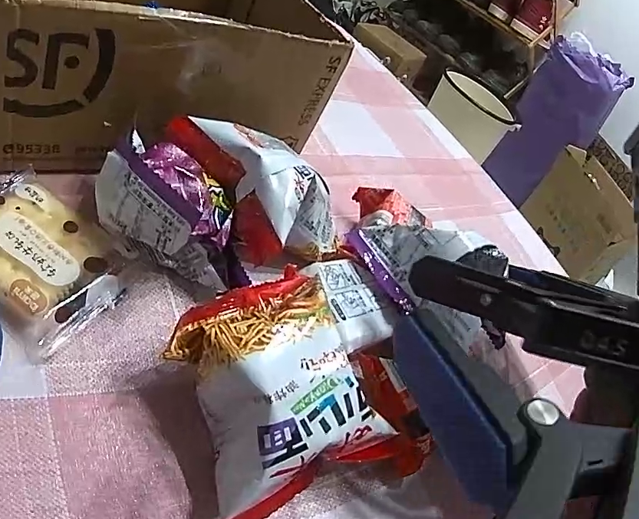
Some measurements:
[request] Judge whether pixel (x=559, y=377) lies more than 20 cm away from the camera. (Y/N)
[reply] Y.
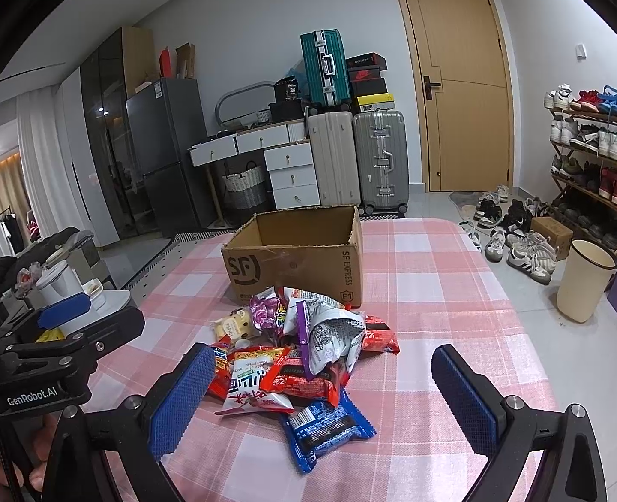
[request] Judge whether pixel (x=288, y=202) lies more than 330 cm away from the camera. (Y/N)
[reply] N.
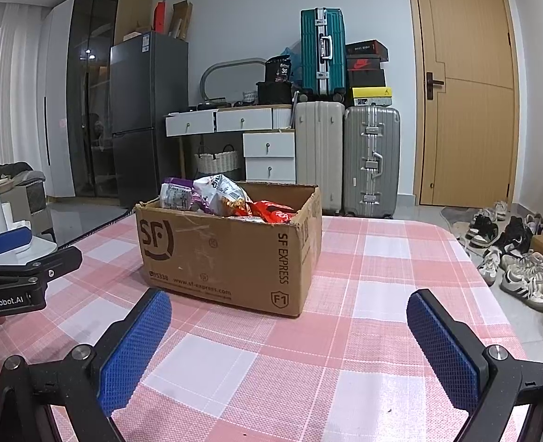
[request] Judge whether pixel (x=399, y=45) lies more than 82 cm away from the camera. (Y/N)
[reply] Y.
